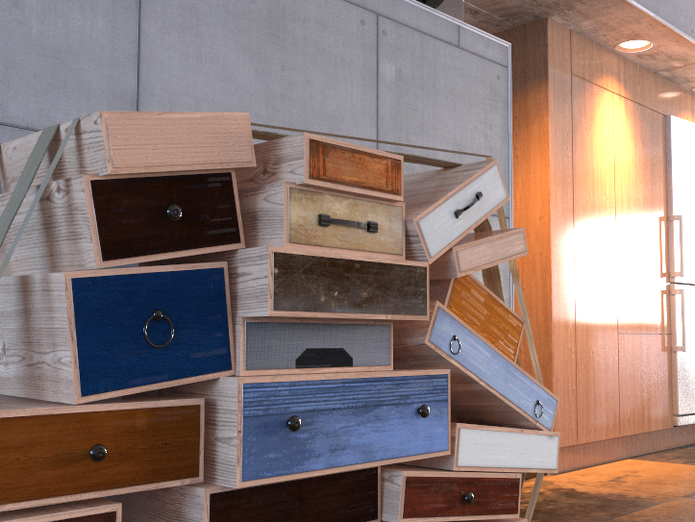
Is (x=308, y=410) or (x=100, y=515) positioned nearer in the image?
(x=100, y=515)

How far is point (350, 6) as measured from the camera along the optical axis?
317 centimetres

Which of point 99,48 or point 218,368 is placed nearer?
point 218,368

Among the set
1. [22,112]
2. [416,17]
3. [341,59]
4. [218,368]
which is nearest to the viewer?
[218,368]

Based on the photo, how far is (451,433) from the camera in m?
2.30

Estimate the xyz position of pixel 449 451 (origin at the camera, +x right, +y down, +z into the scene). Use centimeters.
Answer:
(27, 51, 226)

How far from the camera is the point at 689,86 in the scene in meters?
6.33

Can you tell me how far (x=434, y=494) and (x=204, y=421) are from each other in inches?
27.7

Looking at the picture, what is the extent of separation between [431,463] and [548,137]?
311cm

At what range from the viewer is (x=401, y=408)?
213cm

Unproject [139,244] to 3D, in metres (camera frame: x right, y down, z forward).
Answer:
(-0.41, -0.03, 1.73)

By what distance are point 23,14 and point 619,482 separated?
3.76 m

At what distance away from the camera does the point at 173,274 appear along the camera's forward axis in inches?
69.8

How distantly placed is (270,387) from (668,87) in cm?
529

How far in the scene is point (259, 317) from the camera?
1.90 m

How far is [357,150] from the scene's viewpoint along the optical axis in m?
2.03

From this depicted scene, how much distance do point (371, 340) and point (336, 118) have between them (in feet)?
3.90

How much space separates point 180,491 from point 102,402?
280 millimetres

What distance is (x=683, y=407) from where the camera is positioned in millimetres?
5963

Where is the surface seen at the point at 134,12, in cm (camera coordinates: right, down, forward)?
(-62, -72, 254)

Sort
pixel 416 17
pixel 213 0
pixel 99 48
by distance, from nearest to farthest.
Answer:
1. pixel 99 48
2. pixel 213 0
3. pixel 416 17

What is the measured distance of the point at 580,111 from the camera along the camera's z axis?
5.27m
